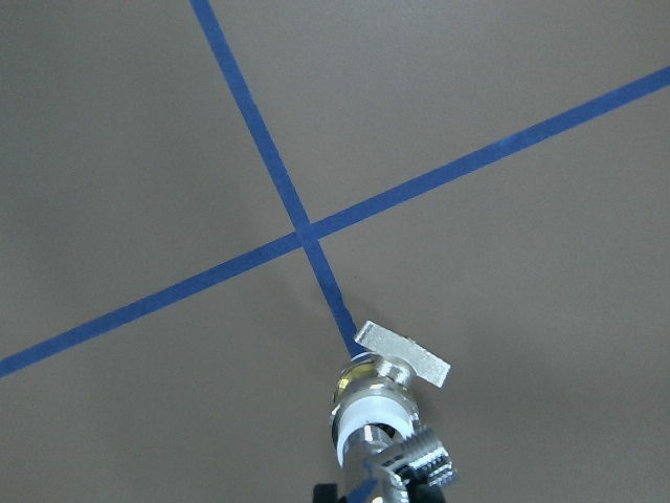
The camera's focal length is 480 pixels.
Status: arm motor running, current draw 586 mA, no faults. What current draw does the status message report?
586 mA
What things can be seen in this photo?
A shiny metal fitting with a flat tab, crossed blue lines, and a plain grey-brown surface.
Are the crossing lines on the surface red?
No, they are blue.
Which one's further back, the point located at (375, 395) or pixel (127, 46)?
pixel (127, 46)
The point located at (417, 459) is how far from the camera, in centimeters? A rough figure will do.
16 centimeters
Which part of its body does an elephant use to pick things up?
Its trunk
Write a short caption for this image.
A shiny metal fitting seen from above a plain surface with crossed stripes.
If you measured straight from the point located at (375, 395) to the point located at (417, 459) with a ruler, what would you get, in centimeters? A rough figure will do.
6 centimeters
